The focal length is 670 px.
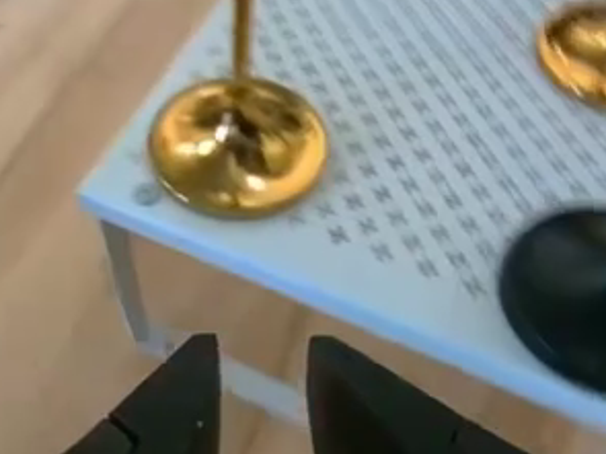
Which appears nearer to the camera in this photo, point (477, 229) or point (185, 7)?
point (477, 229)

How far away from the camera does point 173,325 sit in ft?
1.200

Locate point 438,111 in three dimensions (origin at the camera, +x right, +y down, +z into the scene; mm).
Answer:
(53, -46, 277)

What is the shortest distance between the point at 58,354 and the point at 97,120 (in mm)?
169

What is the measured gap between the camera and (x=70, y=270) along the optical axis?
15.00 inches

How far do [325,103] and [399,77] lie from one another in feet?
0.116

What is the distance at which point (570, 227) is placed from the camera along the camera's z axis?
237mm

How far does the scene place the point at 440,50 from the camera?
0.976 ft

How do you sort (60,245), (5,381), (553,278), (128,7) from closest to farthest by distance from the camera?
(553,278), (5,381), (60,245), (128,7)

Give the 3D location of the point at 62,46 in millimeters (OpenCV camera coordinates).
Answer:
(-178, -134, 476)

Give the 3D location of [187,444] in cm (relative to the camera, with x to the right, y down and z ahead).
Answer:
(-1.2, 2.2, 6.7)

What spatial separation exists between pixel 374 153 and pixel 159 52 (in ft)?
0.895

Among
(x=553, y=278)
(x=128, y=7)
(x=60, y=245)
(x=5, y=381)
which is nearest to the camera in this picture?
(x=553, y=278)

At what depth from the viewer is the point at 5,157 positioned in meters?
0.420

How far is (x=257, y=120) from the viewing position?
242 millimetres

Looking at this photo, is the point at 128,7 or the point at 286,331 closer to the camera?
the point at 286,331

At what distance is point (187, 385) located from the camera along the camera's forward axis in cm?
8.3

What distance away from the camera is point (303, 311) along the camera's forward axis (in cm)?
37.7

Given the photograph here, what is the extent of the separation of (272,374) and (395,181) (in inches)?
5.80

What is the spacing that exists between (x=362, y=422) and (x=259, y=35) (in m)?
0.240

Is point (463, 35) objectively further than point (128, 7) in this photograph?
No

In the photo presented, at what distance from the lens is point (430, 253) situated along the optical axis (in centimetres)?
24.0

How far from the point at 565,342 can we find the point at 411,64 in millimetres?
133
